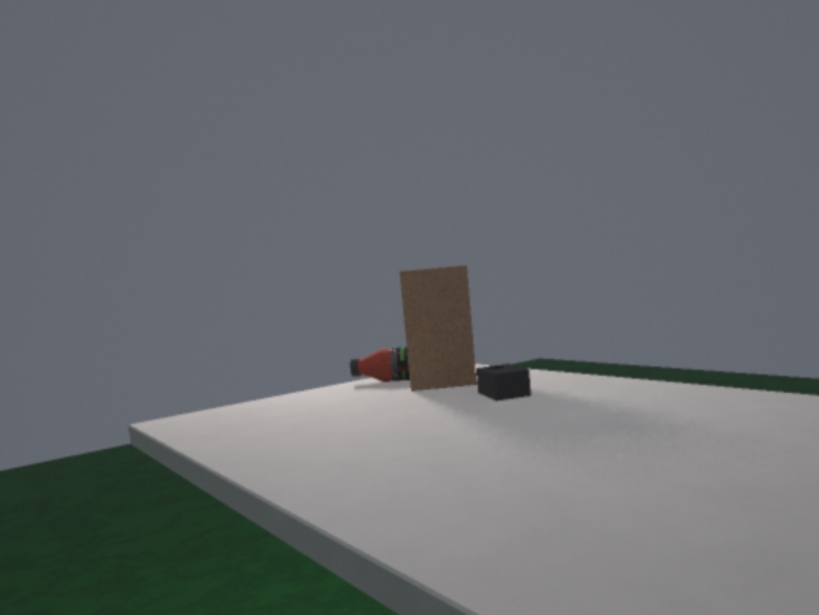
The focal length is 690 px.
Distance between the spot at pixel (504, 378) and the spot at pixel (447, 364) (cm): 14.8
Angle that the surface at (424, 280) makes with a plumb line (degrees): 0
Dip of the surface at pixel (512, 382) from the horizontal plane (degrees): 90
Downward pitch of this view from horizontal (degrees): 3
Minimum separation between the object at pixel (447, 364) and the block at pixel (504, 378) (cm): 6.2
